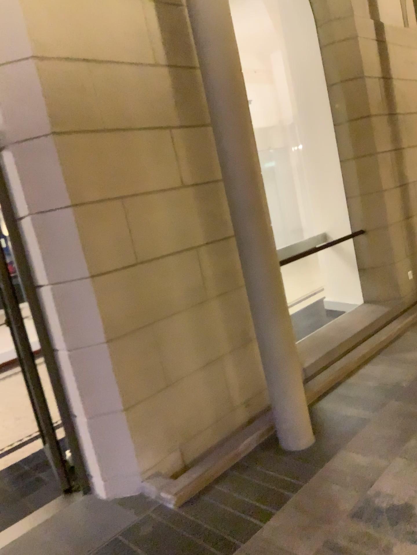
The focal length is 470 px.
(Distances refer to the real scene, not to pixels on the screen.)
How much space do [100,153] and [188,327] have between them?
122cm

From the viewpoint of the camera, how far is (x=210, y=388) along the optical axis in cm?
316

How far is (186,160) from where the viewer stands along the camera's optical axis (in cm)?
311

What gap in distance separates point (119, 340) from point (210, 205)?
114 cm

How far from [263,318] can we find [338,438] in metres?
0.88

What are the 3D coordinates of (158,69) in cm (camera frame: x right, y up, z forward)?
(-31, 129, 297)

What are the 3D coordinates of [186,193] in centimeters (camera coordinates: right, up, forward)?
(-14, 52, 310)

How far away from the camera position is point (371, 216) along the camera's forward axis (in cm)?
497

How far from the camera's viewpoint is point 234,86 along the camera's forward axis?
257cm

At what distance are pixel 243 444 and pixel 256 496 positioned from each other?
472mm

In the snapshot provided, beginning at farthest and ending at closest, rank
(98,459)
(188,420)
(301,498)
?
1. (188,420)
2. (98,459)
3. (301,498)

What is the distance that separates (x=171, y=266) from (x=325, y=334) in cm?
208

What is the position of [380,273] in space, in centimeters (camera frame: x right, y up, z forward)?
(185, -2, 500)

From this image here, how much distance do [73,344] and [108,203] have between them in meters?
0.83

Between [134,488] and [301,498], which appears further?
[134,488]

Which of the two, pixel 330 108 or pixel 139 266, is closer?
pixel 139 266

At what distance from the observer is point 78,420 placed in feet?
8.98

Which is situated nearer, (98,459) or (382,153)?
(98,459)

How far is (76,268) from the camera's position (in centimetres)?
255

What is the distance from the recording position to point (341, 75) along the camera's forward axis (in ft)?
15.7

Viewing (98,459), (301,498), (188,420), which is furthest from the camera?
(188,420)

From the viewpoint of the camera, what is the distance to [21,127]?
246cm

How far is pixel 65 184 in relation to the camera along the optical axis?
2.50 meters
